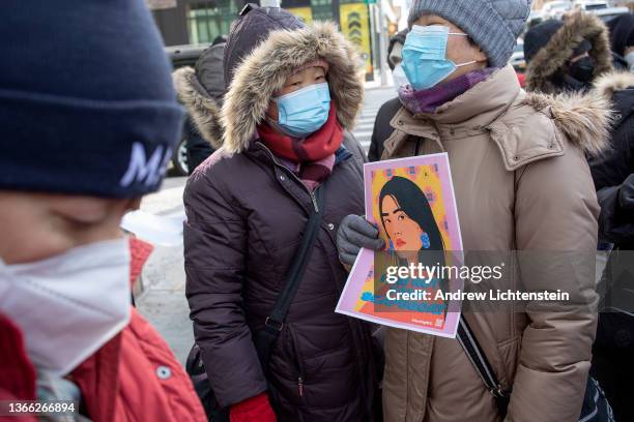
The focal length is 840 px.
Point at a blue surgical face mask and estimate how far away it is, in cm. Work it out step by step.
Pixel: (428, 56)
Endpoints: (422, 89), (433, 25)
Apparent size = sqrt((433 - 422)**2 + (89 - 25)**2) = 65 px
True size ~ 12.7 cm
Depth = focal length * true size / apparent size = 840 * 12.7 / 65 = 164.1 cm
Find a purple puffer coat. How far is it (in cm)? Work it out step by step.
Pixel: (253, 278)
Endpoints: (240, 154), (311, 419)
Apparent size = sqrt((311 - 240)**2 + (419 - 154)**2) = 274 px
True size ~ 54.8 cm
Depth = focal length * true size / apparent size = 840 * 54.8 / 274 = 168.0 cm
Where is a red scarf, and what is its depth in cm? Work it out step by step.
Pixel: (305, 145)
Endpoints: (264, 144), (342, 137)
Apparent size = sqrt((342 - 264)**2 + (144 - 137)**2) = 78 px
True size ~ 16.1 cm
Depth = focal length * true size / apparent size = 840 * 16.1 / 78 = 173.4 cm
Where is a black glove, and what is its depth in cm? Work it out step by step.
Pixel: (356, 238)
Endpoints: (339, 250), (374, 227)
Apparent size = sqrt((374 - 339)**2 + (250 - 227)**2) = 42 px
True size ~ 8.0 cm
Depth = focal length * true size / apparent size = 840 * 8.0 / 42 = 160.0 cm
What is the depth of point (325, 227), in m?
1.675
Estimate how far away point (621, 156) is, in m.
1.918
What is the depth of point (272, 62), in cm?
167.7
